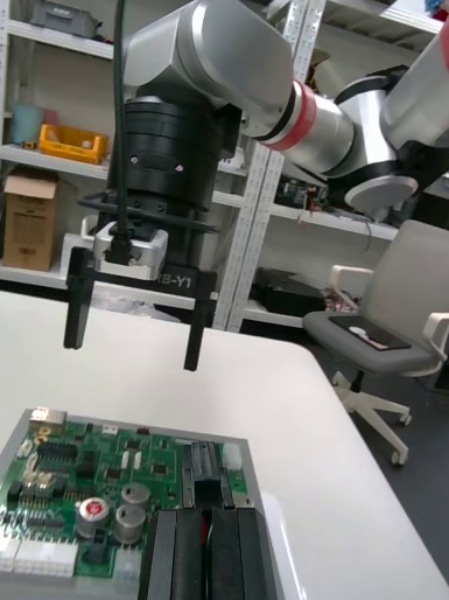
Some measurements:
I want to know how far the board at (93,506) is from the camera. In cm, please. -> 27.9 centimeters
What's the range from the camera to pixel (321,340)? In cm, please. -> 200.2 centimeters
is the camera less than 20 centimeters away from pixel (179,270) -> no
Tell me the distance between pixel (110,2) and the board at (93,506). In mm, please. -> 2705 millimeters
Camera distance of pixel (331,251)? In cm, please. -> 300.4 centimeters
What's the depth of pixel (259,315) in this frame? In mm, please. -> 2708 millimeters
